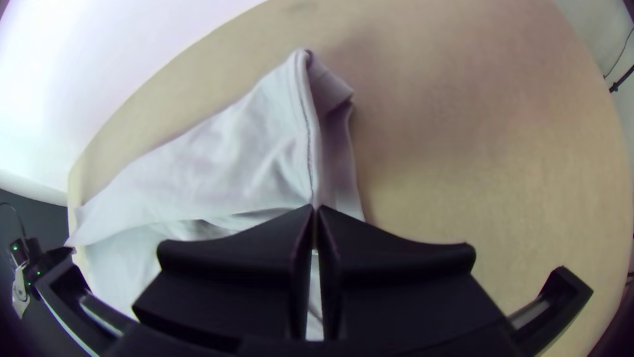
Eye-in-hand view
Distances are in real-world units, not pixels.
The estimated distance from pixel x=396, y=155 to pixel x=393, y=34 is 3.8 inches.
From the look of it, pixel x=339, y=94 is 5.6 inches from the camera.
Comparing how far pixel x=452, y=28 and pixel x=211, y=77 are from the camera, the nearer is pixel x=452, y=28.
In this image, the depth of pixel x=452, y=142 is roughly 4.8 inches.
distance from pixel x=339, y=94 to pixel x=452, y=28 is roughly 4.4 inches
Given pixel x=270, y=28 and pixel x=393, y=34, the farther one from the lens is pixel x=270, y=28.
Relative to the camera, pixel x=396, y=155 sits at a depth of 5.2 inches.
